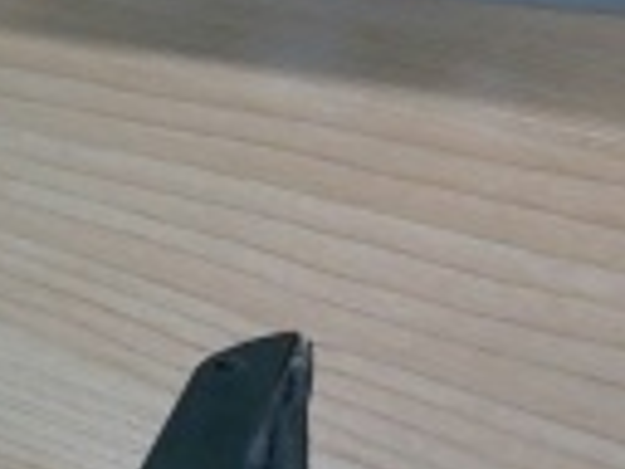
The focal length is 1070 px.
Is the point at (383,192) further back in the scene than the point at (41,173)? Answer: no
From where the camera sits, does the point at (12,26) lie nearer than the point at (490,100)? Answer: no
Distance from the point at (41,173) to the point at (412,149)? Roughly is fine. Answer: about 91 millimetres
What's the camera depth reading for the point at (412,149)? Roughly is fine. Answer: about 231 millimetres
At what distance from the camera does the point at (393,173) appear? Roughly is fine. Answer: about 226 millimetres
